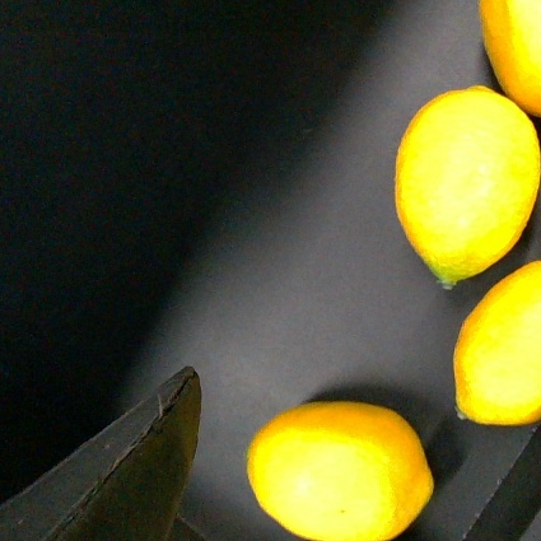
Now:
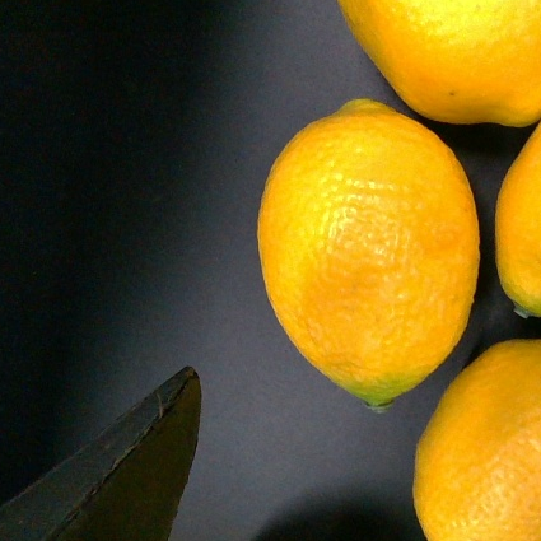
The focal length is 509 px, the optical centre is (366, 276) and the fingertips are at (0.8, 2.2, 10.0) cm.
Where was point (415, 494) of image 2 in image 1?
[457, 348]
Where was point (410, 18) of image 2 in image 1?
[534, 36]
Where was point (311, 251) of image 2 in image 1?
[438, 158]
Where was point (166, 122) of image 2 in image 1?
[330, 79]
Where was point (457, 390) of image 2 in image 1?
[500, 284]
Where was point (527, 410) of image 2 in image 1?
out of view
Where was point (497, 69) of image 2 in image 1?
out of view
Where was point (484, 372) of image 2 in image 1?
[523, 271]
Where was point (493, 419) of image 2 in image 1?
[521, 297]
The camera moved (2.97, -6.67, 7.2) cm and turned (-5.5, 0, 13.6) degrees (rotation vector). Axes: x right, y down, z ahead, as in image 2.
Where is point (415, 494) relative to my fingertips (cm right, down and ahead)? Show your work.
Match in image 1: (457, 348)
Lens distortion: small
Without the rotation = (457, 348) rotated by (5.5, 0, -13.6) degrees = (465, 276)
Disparity in y = 276 - 494 = -218 px
Pixels from centre = 276 - 276 = 0 px
Depth = (focal length × move down - pixels from centre × move ahead) / disparity = (509 × (-6.67) - 0 × 7.2) / (-218) = (-3395.03 - 0) / (-218) = -3395.03 / (-218) = 15.6 cm
Right of the camera = (x - centre x) × depth / focal length = (415 - 366) × 15.6 / 509 = 1.5 cm
Down from the camera = (y - centre y) × depth / focal length = (494 - 276) × 15.6 / 509 = 6.7 cm
Offset = (right, down, depth) - fingertips = (1.5, 6.7, 15.6) - (0.8, 2.2, 10.0) = (0.7, 4.5, 5.6) cm
Would the fingertips close on that exact spot? no
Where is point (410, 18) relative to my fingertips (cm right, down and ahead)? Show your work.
Match in image 1: (534, 36)
Lens distortion: small
Without the rotation = (534, 36) rotated by (5.5, 0, -13.6) degrees = (473, -62)
Disparity in y = -62 - 18 = -80 px
Pixels from centre = -62 - 276 = -338 px
Depth = (focal length × move down - pixels from centre × move ahead) / disparity = (509 × (-6.67) - (-338) × 7.2) / (-80) = (-3395.03 - (-2433.6)) / (-80) = -961.43 / (-80) = 12.0 cm
Right of the camera = (x - centre x) × depth / focal length = (410 - 366) × 12.0 / 509 = 1.0 cm
Down from the camera = (y - centre y) × depth / focal length = (18 - 276) × 12.0 / 509 = -6.1 cm
Offset = (right, down, depth) - fingertips = (1.0, -6.1, 12.0) - (0.8, 2.2, 10.0) = (0.2, -8.3, 2.0) cm
Would the fingertips close on that exact spot? no
